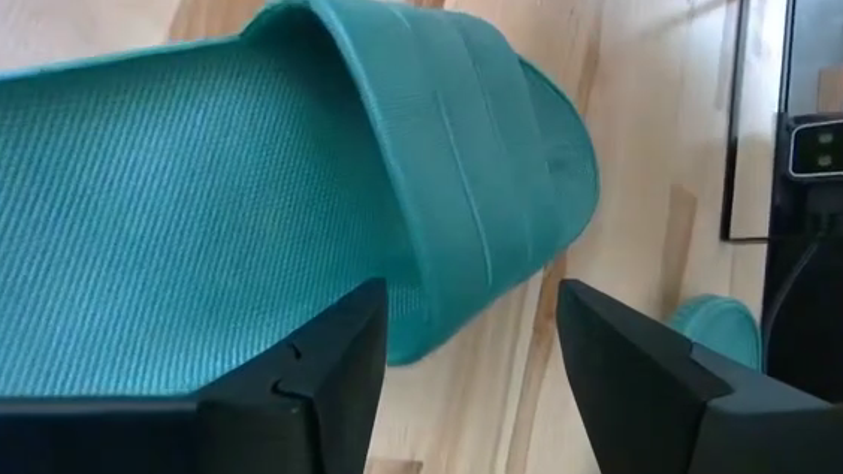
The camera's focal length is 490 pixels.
Prompt: What is the remaining forward travel for the fingers to reach the teal slide at [207, 178]? No need to be exact.
Response: Around 0.04 meters.

Prompt: Please tell me how far I should go up or down in the gripper frame to center on the teal slide at [207, 178]. No need to be exact.
Response: Up: 0.02 meters.

Prompt: Give me the side offset to the teal slide at [207, 178], measured from the fingertips. No need to be exact.
Response: Left: 0.08 meters.

